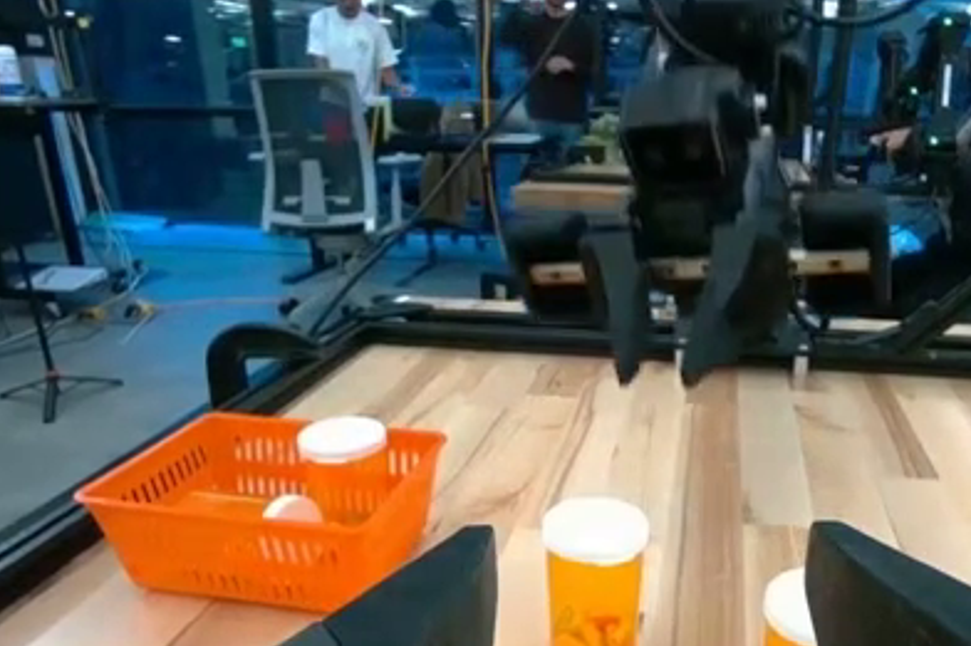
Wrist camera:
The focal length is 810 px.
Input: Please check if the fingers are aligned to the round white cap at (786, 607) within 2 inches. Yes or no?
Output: No.
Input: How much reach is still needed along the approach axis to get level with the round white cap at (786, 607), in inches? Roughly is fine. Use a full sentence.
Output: Along where the gripper points, the separation between its tips and the round white cap at (786, 607) is 6 inches.
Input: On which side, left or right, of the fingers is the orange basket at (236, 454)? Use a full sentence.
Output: From the hand's current position, the orange basket at (236, 454) is to the left.
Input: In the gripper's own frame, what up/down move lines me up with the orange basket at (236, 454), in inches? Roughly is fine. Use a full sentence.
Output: The up/down offset of the orange basket at (236, 454) from the tool axis, in the tool frame, is 5 inches down.
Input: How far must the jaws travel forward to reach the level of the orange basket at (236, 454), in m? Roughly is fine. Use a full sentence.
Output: Projected onto the approach axis, the distance from the fingertips to the orange basket at (236, 454) comes to 0.33 metres.
